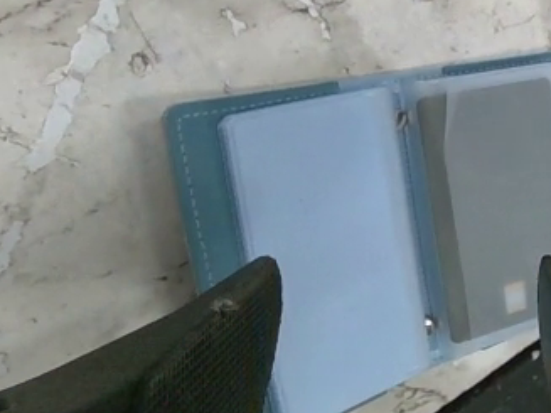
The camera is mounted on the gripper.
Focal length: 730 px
[request] At what distance from the camera does pixel x=374, y=278 appear in mm? Leave out the unit.
[reply] 230
[request] At what distance from the camera does pixel x=489, y=51 appear in mm? Leave out the unit.
[reply] 257
[request] At what distance from the camera does pixel x=324, y=336 appear in mm? Leave out the unit.
[reply] 222
[request] At what distance from the camera does pixel x=339, y=118 appear in mm? Leave out the unit.
[reply] 221
[request] At what distance from the camera does pixel x=44, y=292 appear in mm? Leave out the unit.
[reply] 209
[request] At what distance from the camera does pixel x=476, y=393 appear in mm? Leave out the unit.
[reply] 269
[request] Find the depth of pixel x=438, y=51. Give it in mm. Leave out the unit.
[reply] 249
[request] How far off is pixel x=374, y=278 from pixel x=44, y=292 in mm? Leave out the unit.
[reply] 92
